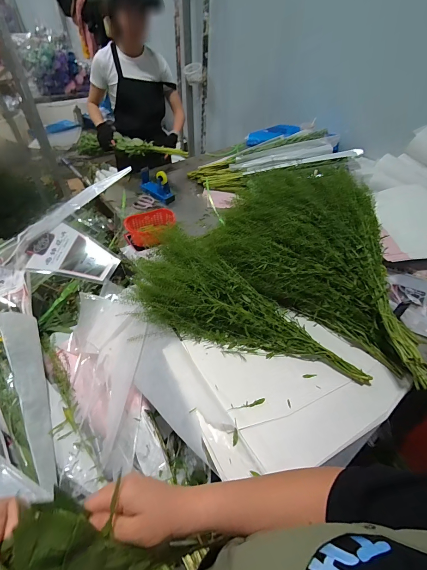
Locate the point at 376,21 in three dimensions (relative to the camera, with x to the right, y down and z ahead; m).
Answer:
(0.787, -1.270, 1.386)

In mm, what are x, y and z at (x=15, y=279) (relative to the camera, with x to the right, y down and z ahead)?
(-814, -22, 1176)

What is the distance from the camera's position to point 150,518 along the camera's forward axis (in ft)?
1.031

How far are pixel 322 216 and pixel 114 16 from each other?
128.1cm

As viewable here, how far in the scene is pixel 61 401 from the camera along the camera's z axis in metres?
0.874

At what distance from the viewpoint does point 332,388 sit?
0.791 m

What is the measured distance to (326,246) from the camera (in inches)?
34.96

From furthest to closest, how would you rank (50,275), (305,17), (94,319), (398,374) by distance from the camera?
1. (305,17)
2. (50,275)
3. (94,319)
4. (398,374)

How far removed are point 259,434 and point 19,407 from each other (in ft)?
2.160

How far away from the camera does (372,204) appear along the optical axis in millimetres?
980

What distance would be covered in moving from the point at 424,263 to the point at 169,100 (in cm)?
143.6

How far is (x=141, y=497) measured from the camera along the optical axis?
0.321 m

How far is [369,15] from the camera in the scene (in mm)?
1411

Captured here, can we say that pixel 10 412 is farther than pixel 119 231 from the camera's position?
No

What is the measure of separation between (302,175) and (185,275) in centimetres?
65.8

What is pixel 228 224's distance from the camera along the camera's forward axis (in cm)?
101.6

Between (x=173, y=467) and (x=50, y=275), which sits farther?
(x=50, y=275)

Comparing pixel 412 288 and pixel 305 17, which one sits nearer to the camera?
pixel 412 288

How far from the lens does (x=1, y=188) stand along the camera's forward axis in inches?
82.76

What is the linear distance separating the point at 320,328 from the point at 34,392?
35.16 inches

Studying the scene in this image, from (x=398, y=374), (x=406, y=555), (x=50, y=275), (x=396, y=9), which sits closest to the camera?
(x=406, y=555)

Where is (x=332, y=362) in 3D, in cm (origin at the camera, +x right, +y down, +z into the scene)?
(33.9, 21.9, 81.5)

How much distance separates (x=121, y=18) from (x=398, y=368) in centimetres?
175.3
